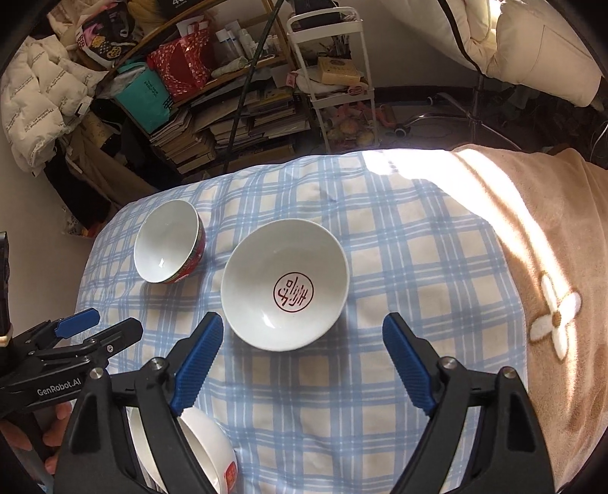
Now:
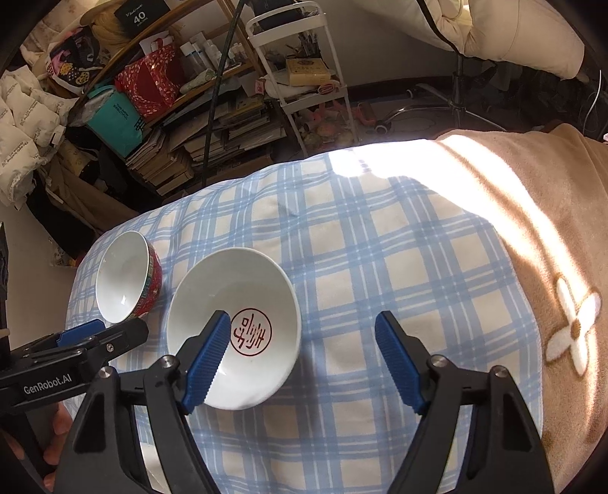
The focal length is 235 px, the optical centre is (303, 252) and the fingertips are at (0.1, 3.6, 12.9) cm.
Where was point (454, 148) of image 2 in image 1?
[467, 160]
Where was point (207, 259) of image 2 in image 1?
[263, 228]
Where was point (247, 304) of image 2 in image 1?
[293, 269]
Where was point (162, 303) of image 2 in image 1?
[202, 267]
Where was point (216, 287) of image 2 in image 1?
[268, 252]
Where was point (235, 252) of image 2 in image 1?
[293, 222]
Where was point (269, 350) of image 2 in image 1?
[310, 308]
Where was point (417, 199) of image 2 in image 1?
[434, 198]
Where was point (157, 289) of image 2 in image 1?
[201, 254]
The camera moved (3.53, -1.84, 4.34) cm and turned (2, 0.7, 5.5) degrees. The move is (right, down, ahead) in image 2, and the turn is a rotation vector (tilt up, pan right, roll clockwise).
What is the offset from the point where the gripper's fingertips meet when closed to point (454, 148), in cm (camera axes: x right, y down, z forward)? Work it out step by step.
Match in image 1: (467, 160)
Lens distortion: too large to triangulate
Depth ~ 21.5 cm
Right of the camera ~ 18.0 cm
Down from the camera ~ -12.4 cm
Offset = (right, down, depth) - fingertips = (18.0, -12.4, 21.5) - (0.1, 3.6, 12.9) = (17.9, -16.0, 8.6) cm
Between the fingers? no
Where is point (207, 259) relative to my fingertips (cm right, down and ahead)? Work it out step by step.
Match in image 1: (263, 228)
Lens distortion: too large to triangulate
Depth ~ 17.1 cm
Right of the camera ~ -7.4 cm
Down from the camera ~ 0.5 cm
Offset = (right, down, depth) - fingertips = (-7.4, 0.5, 17.1) - (0.1, 3.6, 12.9) = (-7.5, -3.1, 4.2) cm
Between the fingers? no
